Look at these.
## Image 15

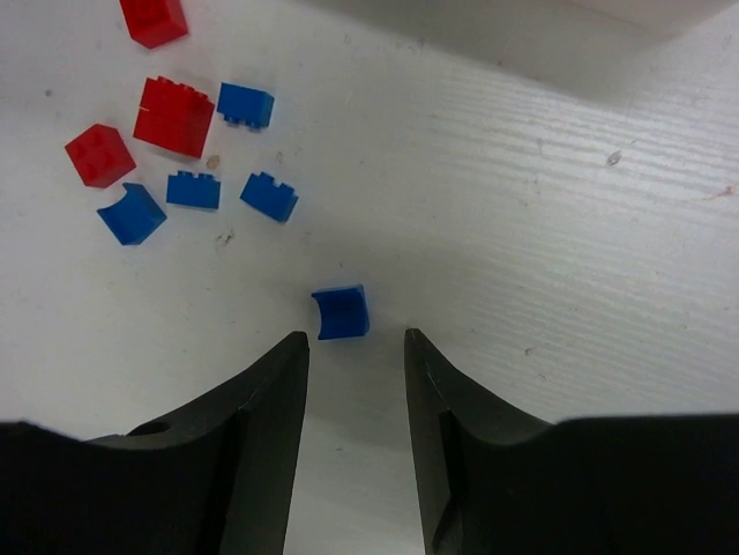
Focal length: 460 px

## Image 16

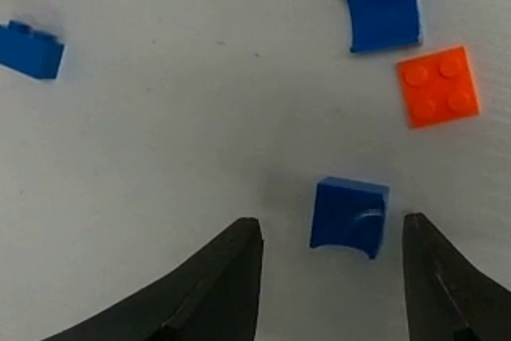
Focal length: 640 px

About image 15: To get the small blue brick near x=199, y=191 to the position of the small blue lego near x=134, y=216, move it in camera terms 1 inch to the left, 0 inches down and 0 inches forward.
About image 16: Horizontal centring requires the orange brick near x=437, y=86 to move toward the left.
